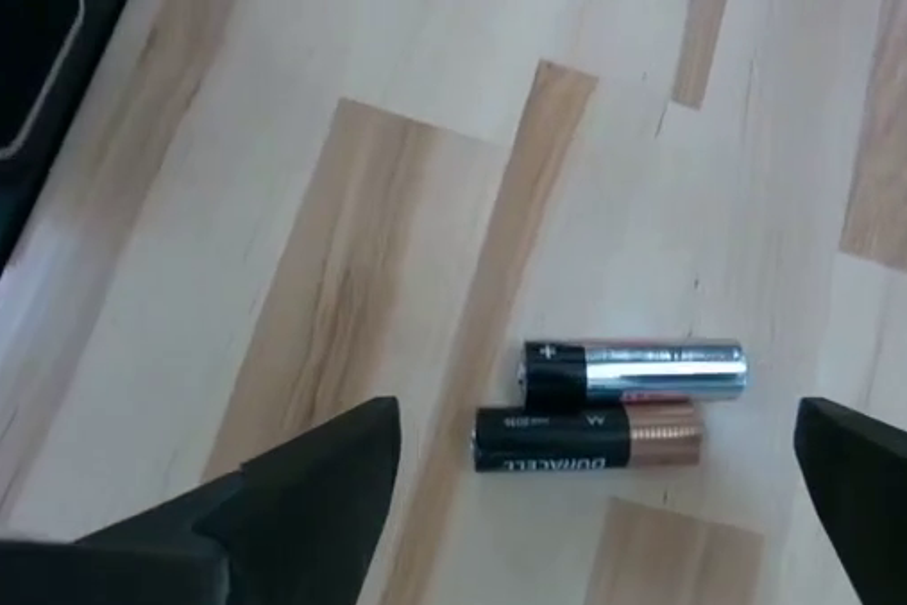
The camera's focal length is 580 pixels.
Looking through the camera, the copper-topped battery at [648, 435] is about 0.126 meters away.
Measured across, the copper-topped battery at [648, 435] comes to 0.012 meters.
